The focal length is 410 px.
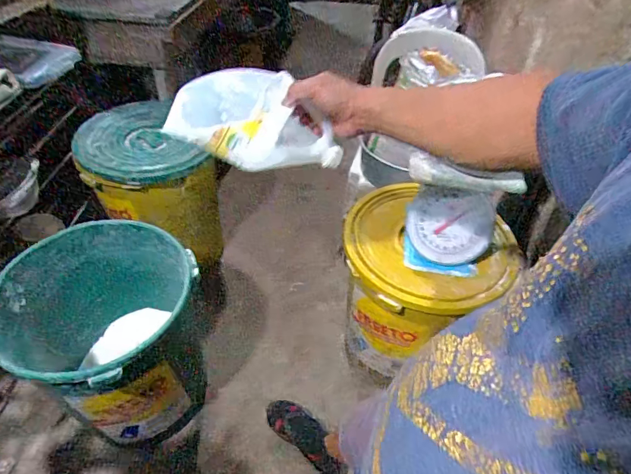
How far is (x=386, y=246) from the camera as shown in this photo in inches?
43.18

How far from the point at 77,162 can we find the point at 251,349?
2.663ft

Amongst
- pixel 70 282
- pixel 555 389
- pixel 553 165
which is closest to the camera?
pixel 555 389

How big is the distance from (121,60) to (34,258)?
0.669 metres

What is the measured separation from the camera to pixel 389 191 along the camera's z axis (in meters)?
1.203

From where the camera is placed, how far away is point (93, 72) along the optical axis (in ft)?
4.381

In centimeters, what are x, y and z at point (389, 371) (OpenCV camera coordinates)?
(22.5, 40.8, 124.7)

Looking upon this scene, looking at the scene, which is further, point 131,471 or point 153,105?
point 153,105

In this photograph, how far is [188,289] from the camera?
40.84 inches

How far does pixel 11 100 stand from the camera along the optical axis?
1.073 m

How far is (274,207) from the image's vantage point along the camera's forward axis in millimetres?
1675

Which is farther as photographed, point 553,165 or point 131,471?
point 131,471

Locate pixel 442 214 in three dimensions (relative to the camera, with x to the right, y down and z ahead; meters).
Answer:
(0.306, -0.055, 0.989)

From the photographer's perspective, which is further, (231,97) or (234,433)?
(234,433)

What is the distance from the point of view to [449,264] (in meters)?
1.017

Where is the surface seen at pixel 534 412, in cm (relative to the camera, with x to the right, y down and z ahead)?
(12.1, 9.7, 22.6)

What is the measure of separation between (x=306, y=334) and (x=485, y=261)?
740mm

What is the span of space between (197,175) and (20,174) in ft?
1.666

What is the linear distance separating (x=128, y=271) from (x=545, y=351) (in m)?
1.146

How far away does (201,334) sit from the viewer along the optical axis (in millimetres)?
1390

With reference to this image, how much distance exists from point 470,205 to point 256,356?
87.2 centimetres

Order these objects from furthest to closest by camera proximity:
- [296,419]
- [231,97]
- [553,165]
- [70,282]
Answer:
[296,419] → [70,282] → [231,97] → [553,165]

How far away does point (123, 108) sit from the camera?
1385mm
